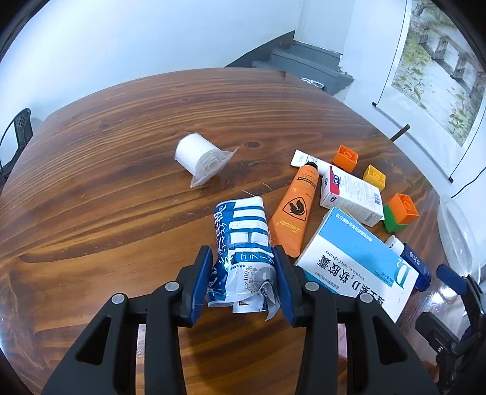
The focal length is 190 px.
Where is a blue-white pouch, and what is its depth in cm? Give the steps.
Position in the image: (243, 243)
Endpoints: (214, 263), (274, 257)
Span in the image = √((274 − 214)² + (263 − 257)²) = 60 px
Actual span ≈ 3.5 cm
Depth = focal length × actual span / span in the image = 190 × 3.5 / 60 = 11.1 cm
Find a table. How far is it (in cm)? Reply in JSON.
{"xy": [121, 152], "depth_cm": 21.6}
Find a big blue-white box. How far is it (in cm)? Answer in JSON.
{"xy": [355, 264], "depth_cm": 10.6}
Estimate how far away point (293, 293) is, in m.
0.073
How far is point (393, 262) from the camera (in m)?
0.103
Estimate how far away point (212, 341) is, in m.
0.106
